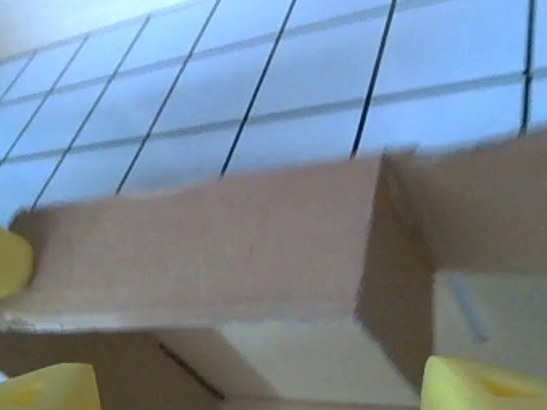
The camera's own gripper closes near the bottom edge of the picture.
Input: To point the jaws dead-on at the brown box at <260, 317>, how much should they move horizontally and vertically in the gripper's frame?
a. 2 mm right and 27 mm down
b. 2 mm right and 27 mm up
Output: a.
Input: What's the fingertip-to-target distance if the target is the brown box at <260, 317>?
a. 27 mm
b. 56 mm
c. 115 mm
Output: b.
